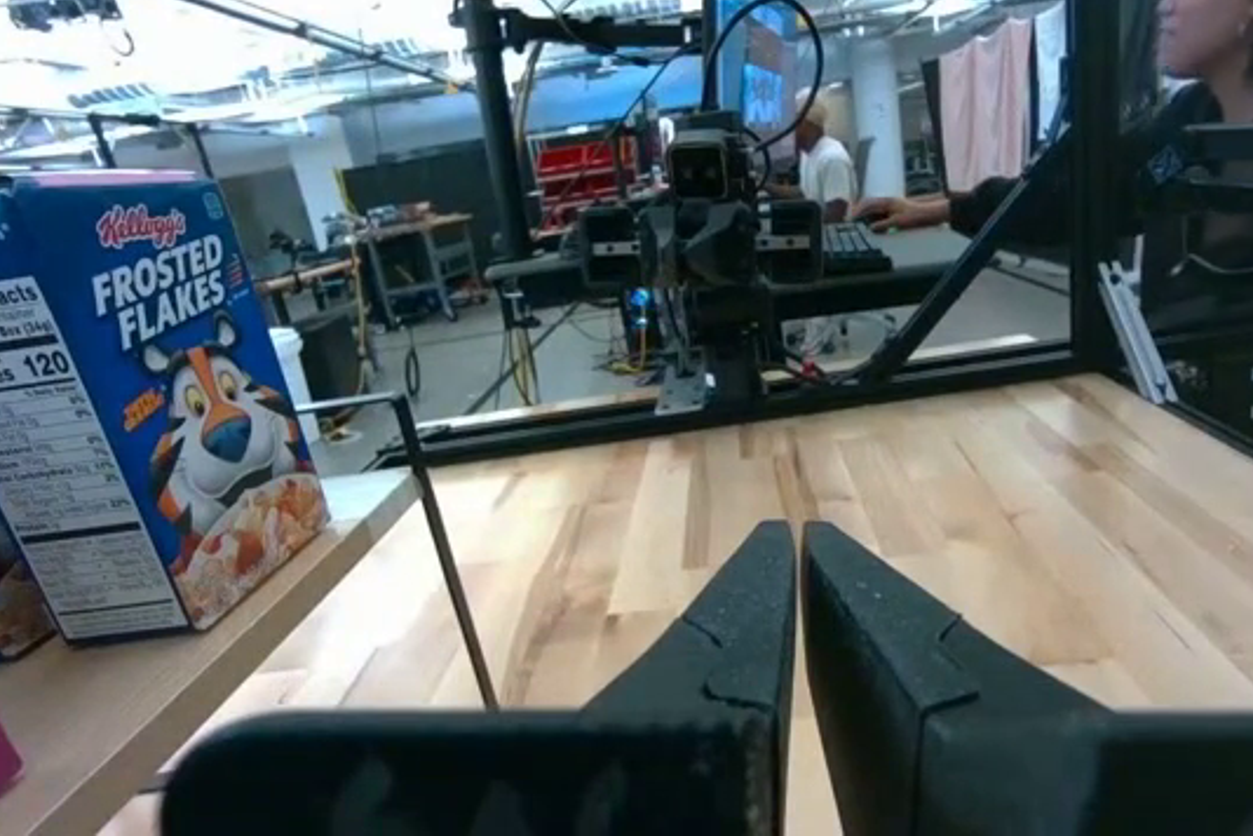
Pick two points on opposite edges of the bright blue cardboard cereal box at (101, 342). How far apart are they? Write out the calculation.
True span: about 12.1 cm
Endpoints: (46, 176), (198, 628)
Span in pixels = sqrt((198 - 46)^2 + (628 - 176)^2) = 477 px
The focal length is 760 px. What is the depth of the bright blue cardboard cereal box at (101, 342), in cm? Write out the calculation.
Depth = focal length * true span / span in pixels = 760 * 12.1 / 477 = 19.3 cm
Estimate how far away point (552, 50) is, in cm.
123.8
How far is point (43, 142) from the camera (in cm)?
435.0
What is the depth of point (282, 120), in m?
4.565
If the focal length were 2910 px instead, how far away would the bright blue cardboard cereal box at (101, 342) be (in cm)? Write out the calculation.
Depth = focal length * true span / span in pixels = 2910 * 12.1 / 477 = 73.8 cm
